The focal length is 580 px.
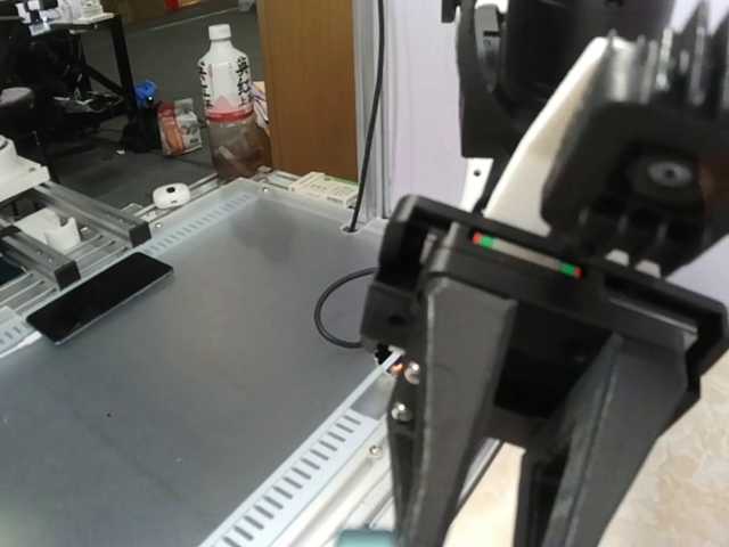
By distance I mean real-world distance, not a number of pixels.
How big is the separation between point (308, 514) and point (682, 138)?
1.167 ft

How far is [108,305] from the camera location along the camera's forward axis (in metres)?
0.568

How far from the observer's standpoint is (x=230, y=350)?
1.691 feet

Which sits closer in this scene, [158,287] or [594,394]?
[594,394]

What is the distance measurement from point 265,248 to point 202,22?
514.2 centimetres

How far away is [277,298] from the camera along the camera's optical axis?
0.575 metres

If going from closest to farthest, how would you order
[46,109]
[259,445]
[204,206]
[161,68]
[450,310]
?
[450,310] → [259,445] → [204,206] → [46,109] → [161,68]

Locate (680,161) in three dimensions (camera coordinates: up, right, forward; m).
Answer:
(0.018, 0.052, 0.085)

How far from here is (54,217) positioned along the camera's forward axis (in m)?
0.730

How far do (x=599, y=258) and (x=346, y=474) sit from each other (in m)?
0.321

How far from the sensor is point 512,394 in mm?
145

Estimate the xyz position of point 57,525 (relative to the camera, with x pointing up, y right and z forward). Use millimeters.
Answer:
(-180, -215, 367)

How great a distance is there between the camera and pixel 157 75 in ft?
11.655

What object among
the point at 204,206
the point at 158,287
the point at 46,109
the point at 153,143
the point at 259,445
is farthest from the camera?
the point at 153,143

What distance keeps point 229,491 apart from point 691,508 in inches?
12.75

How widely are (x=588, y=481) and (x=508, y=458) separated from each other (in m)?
0.321

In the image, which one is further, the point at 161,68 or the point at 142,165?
the point at 161,68

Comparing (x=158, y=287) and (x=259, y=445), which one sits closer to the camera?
(x=259, y=445)

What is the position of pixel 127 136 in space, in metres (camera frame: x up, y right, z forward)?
(0.779, -1.312, 3.112)

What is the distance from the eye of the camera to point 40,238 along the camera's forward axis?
0.689m

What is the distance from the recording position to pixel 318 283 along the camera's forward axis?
0.592 m

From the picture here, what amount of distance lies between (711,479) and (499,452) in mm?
158

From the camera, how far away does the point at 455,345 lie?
0.420 ft
